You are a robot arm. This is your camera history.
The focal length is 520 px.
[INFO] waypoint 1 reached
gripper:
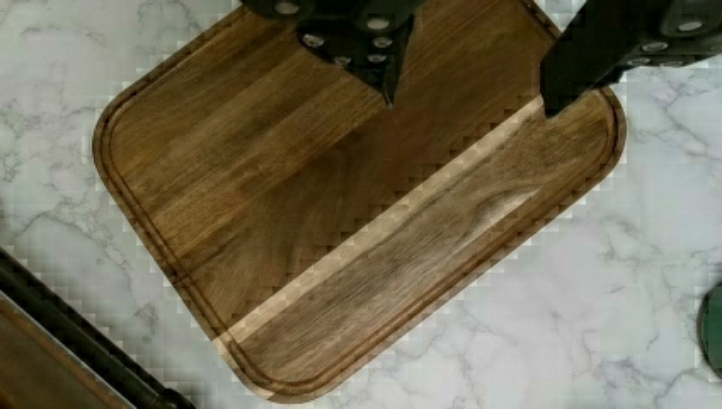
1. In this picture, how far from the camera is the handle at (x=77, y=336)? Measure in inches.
14.4 in
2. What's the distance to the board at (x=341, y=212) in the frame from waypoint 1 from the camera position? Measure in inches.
17.5 in
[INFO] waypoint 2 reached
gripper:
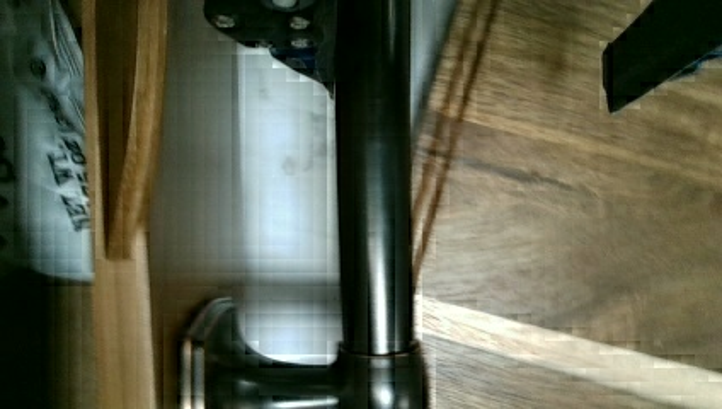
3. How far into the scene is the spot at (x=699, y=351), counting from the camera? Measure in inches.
8.5 in
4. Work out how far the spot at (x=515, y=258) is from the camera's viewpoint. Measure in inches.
8.4 in
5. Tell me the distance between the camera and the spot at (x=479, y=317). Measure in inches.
8.4 in
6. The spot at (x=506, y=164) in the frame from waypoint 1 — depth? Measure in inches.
17.6 in
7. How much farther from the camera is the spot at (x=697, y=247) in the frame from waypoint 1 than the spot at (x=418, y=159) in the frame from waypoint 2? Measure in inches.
9.5 in
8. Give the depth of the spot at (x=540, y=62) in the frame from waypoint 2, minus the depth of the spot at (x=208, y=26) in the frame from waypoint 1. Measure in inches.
-10.7 in
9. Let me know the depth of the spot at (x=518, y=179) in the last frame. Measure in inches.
8.3 in
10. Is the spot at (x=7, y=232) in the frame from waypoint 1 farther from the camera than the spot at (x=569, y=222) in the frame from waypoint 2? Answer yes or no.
yes
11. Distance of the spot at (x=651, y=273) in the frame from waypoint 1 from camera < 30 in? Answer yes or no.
yes
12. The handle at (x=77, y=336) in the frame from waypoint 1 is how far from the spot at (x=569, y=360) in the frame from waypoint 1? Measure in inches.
14.8 in
